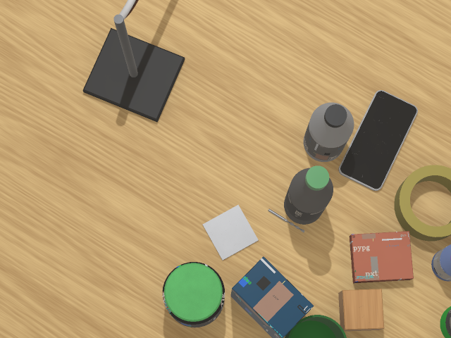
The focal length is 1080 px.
The bottle at 308,195 to pixel 184,162, how far (cm)? Answer in JSON.
Answer:
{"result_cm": 26}
Find the distance between pixel 433,13 and the camera. (in cm) Answer in JSON.
Answer:
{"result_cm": 169}
Quick one: depth of pixel 371,259 (cm)? Answer in JSON.
Answer:
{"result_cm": 159}
Estimate depth: the block at 361,310. (in cm) Answer in JSON.
Answer:
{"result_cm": 154}
Between pixel 203,61 and the jar at 194,294, how far is it (cm)? Answer in JSON.
Answer:
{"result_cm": 39}
Checking: how far is pixel 433,13 from pixel 371,259 (cm)? Answer in JSON.
Answer:
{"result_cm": 40}
is pixel 150,91 closer than 300 cm to the camera
Answer in JSON.
Answer:
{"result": true}
